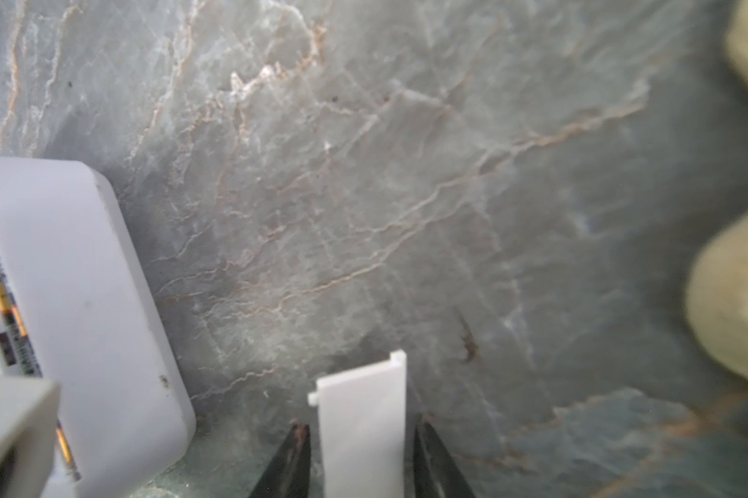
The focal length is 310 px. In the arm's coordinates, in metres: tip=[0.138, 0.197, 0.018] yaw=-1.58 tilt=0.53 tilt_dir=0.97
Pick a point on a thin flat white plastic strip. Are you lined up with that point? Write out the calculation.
Thin flat white plastic strip: at (362, 454)
Where the gripper would land: (361, 444)
Gap right in the image ≈ 0.002 m
Gap up in the image ≈ 0.000 m
Image right, in the arm's axes = (cos(yaw), sin(yaw)) = (cos(-1.58), sin(-1.58)) = (-0.009, -1.000)
Image up, in the arm's axes = (-sin(yaw), cos(yaw)) = (1.000, -0.009)
Move = gap right * image right + gap up * image up = 0.002 * (-0.009, -1.000) + 0.000 * (1.000, -0.009) = (0.000, -0.002) m
New position = tip + move = (0.138, 0.197) + (0.000, -0.002) = (0.138, 0.195) m
Distance to move = sqrt(0.000^2 + (-0.002)^2) = 0.002 m
Lined up (within 0.02 m)? 0.002 < 0.02, so yes
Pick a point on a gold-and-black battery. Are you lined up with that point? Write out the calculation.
Gold-and-black battery: at (8, 311)
Where the gripper would land: (361, 444)
Gap right in the image ≈ -0.114 m
Gap up in the image ≈ 0.034 m
Image right, in the arm's axes = (cos(yaw), sin(yaw)) = (cos(-1.58), sin(-1.58)) = (-0.009, -1.000)
Image up, in the arm's axes = (-sin(yaw), cos(yaw)) = (1.000, -0.009)
Move = gap right * image right + gap up * image up = -0.114 * (-0.009, -1.000) + 0.034 * (1.000, -0.009) = (0.035, 0.114) m
New position = tip + move = (0.138, 0.197) + (0.035, 0.114) = (0.173, 0.311) m
Distance to move = sqrt(0.035^2 + 0.114^2) = 0.119 m
Lined up (within 0.02 m)? 0.119 >= 0.02, so no
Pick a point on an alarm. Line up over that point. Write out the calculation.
Alarm: at (58, 296)
Where the gripper would land: (361, 444)
Gap right in the image ≈ -0.110 m
Gap up in the image ≈ 0.036 m
Image right, in the arm's axes = (cos(yaw), sin(yaw)) = (cos(-1.58), sin(-1.58)) = (-0.009, -1.000)
Image up, in the arm's axes = (-sin(yaw), cos(yaw)) = (1.000, -0.009)
Move = gap right * image right + gap up * image up = -0.110 * (-0.009, -1.000) + 0.036 * (1.000, -0.009) = (0.037, 0.110) m
New position = tip + move = (0.138, 0.197) + (0.037, 0.110) = (0.175, 0.307) m
Distance to move = sqrt(0.037^2 + 0.110^2) = 0.116 m
Lined up before the move (within 0.02 m)? 0.116 >= 0.02, so no
